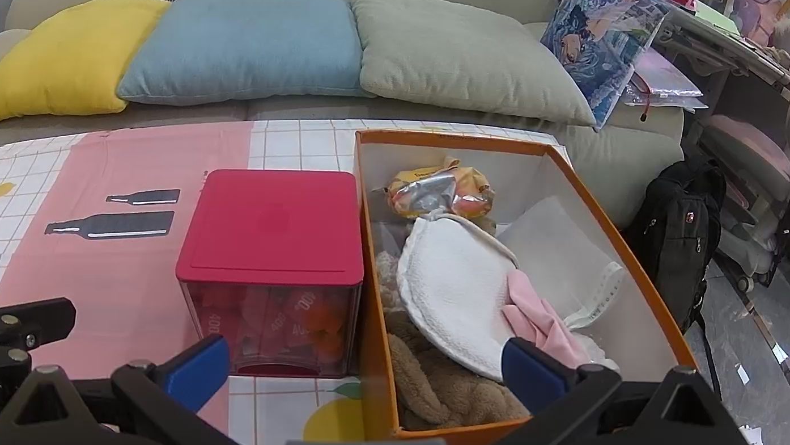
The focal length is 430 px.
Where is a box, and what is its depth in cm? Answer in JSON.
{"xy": [271, 267], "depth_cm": 25.5}
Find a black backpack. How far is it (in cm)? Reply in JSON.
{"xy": [674, 234], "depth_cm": 73.9}
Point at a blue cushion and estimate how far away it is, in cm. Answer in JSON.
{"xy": [249, 44], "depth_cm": 62.7}
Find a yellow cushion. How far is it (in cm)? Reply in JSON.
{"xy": [72, 59], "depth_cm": 57.7}
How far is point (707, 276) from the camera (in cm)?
106.2
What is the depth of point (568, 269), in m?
0.341
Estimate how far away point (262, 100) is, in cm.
69.2
